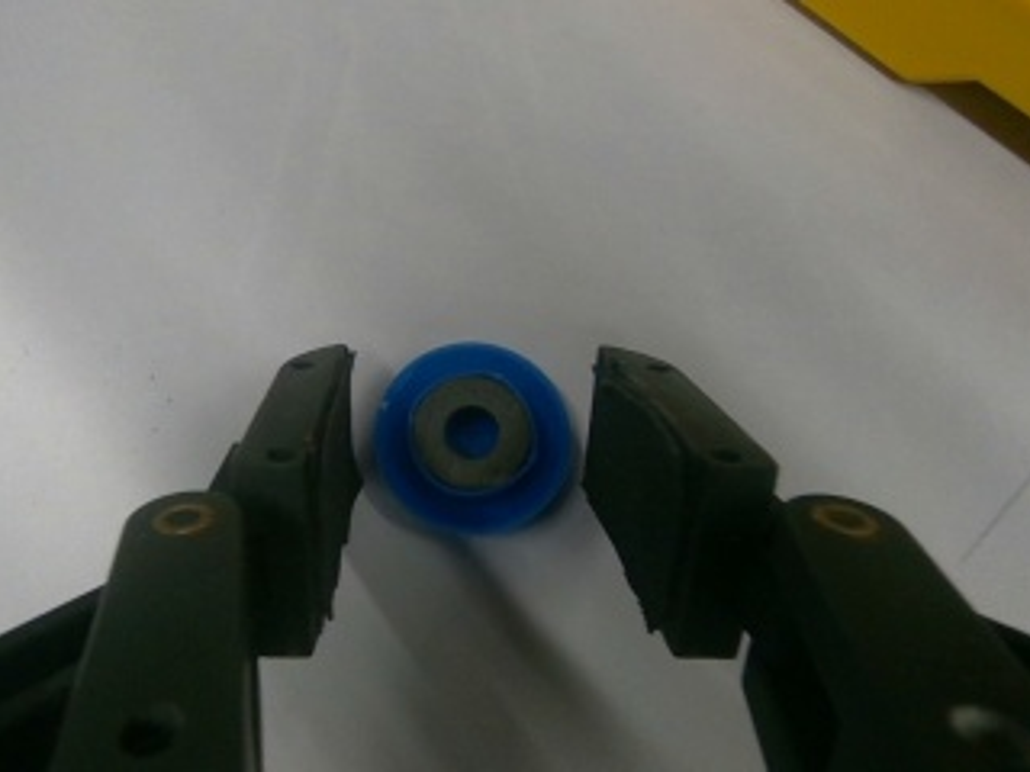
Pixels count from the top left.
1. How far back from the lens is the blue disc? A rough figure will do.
About 10 centimetres.
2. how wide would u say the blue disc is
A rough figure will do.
Looks like 3 centimetres.
